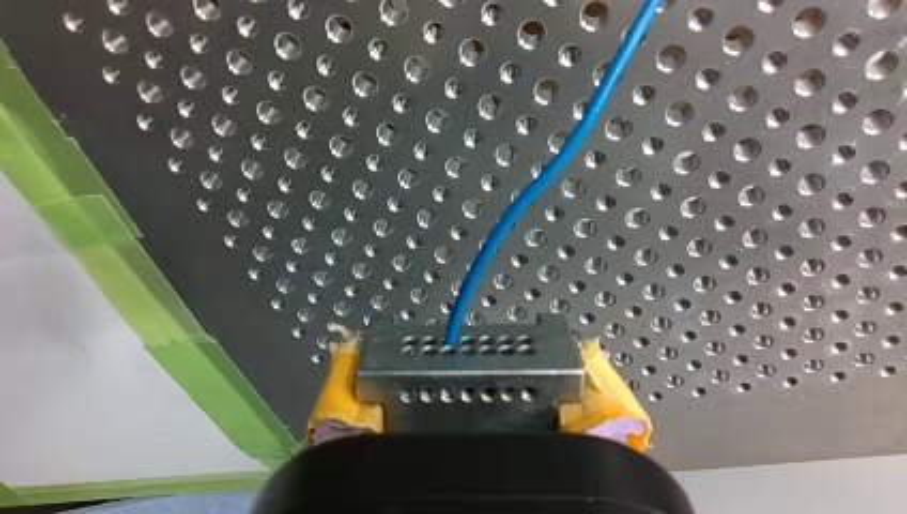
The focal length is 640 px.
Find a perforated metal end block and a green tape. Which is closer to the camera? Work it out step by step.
Perforated metal end block: pixel (488, 384), depth ≈ 10.6 cm
Green tape: pixel (45, 165), depth ≈ 27.2 cm
Compare the depths: 10.6 < 27.2
Closer to the camera: perforated metal end block
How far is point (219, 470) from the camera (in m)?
0.439
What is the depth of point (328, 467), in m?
0.080
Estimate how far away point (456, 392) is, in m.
0.107
